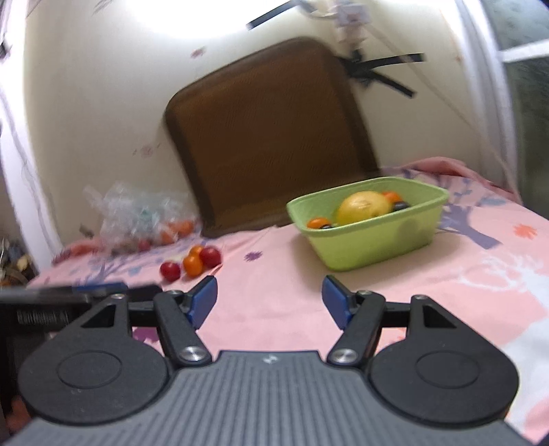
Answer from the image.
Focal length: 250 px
Going straight from the large yellow fruit near 364,208 to the spot at 219,236 covers thirty-one centimetres.
The 3D distance between the spot at 371,131 and the spot at 457,296 comes to thirty-eight centimetres.
Of the large yellow fruit near 364,208 and the spot at 371,131, the one with the larger depth is the spot at 371,131.
In camera coordinates, the spot at 370,21 has a depth of thirty-seven centimetres.
The spot at 270,327 and the spot at 370,21 are fifty-six centimetres apart.
Looking through the camera, the spot at 219,236 is about forty-eight centimetres away.
